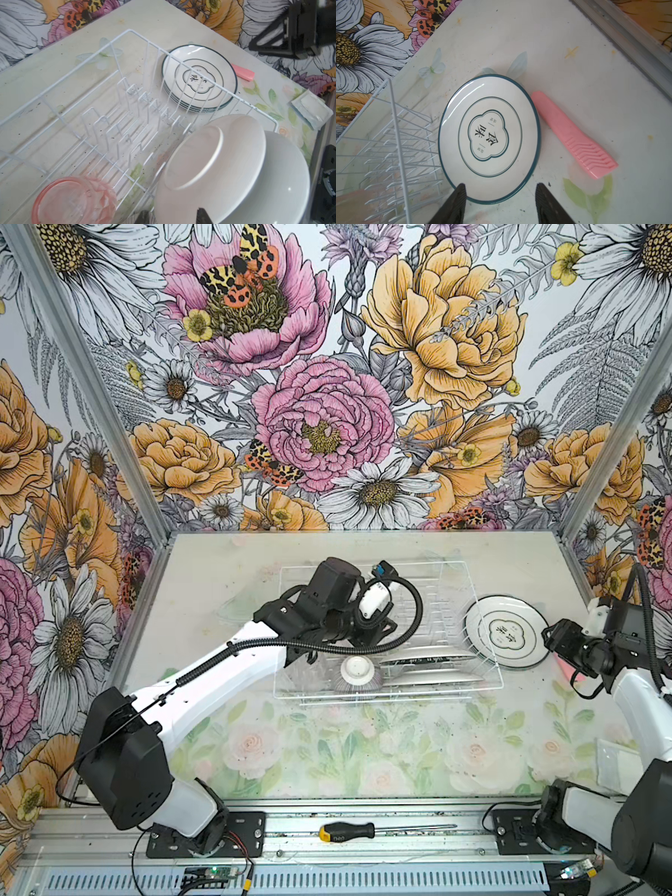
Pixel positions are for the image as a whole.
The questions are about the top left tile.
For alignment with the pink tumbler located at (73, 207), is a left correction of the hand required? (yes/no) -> yes
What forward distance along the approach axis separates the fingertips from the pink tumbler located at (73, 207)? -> 2.4 in.
